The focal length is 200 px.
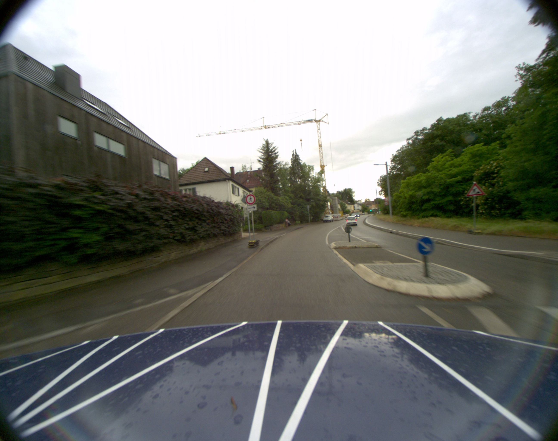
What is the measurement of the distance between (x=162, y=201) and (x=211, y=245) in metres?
4.02

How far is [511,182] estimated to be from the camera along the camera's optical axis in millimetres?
14174

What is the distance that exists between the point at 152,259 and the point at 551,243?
1556 cm

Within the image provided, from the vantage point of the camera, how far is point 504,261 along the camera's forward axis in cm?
685

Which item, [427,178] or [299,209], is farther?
[299,209]

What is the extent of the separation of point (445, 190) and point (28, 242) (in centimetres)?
2650

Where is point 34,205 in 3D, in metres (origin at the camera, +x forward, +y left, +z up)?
(4.08, 5.10, 0.35)

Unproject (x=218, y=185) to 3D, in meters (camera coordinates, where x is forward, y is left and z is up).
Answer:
(25.68, 8.09, 4.85)

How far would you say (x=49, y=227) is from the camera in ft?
13.5

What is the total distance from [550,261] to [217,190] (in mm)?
26258

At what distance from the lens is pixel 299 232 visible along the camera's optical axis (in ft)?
75.9

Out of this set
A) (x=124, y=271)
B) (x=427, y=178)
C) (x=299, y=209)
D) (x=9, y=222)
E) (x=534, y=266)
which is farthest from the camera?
(x=299, y=209)

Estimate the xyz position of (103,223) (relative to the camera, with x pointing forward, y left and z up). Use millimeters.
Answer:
(4971, 4493, -13)

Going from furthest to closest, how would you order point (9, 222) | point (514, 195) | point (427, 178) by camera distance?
point (427, 178), point (514, 195), point (9, 222)

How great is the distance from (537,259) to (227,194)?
24913mm

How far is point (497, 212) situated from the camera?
1526 cm

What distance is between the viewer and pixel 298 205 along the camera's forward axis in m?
42.0

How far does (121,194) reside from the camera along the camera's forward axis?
5.77m

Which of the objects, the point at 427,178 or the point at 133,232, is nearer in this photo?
the point at 133,232

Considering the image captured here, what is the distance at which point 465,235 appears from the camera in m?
12.0

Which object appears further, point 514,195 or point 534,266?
point 514,195

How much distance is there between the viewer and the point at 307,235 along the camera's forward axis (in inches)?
731

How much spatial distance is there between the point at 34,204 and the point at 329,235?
56.0 feet
